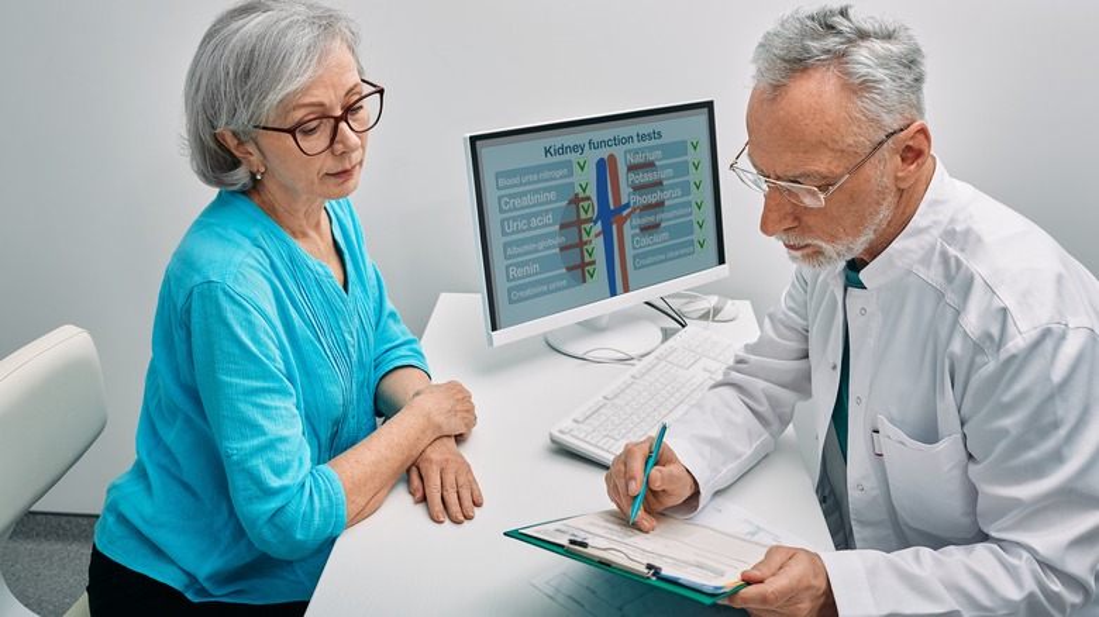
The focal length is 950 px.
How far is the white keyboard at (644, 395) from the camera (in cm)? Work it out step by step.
Edges: (574, 453), (726, 337)
Real size ≈ 32.8 cm
Size in pixels = √((726 − 574)² + (453 − 337)²) = 191 px
Depth = focal length × real size / size in pixels = 950 × 32.8 / 191 = 163.1 cm
